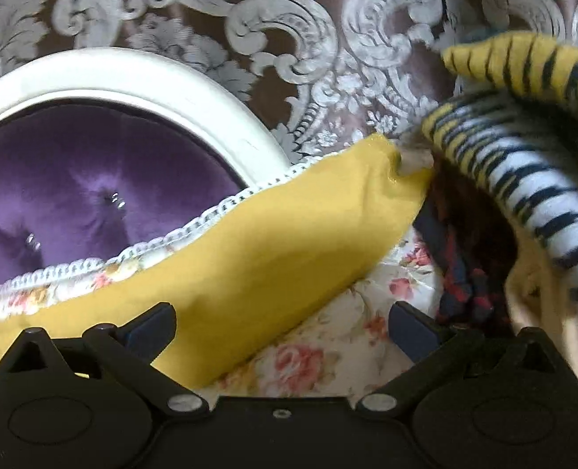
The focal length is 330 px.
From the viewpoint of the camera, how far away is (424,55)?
0.649 feet

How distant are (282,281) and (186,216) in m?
0.10

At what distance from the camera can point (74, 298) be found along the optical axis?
198 millimetres

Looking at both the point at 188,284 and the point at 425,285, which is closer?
the point at 425,285

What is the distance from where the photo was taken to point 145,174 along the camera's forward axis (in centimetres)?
21.3

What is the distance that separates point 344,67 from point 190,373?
0.699ft

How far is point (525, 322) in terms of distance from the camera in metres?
0.09

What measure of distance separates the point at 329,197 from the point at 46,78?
0.763 ft

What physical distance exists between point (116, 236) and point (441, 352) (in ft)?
0.73

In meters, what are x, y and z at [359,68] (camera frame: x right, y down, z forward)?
(0.050, -0.117, 0.208)

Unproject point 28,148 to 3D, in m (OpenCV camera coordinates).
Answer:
(-0.196, -0.065, 0.186)

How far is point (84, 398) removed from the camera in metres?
0.05

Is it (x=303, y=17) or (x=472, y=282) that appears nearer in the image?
(x=472, y=282)

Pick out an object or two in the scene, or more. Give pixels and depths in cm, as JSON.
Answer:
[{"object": "white rose-print bedspread", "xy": [325, 356], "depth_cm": 13.0}]

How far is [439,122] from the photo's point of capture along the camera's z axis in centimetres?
12.9

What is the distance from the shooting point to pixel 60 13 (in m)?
0.17

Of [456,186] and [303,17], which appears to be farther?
[303,17]

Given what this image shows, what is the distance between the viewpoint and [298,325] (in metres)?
0.15
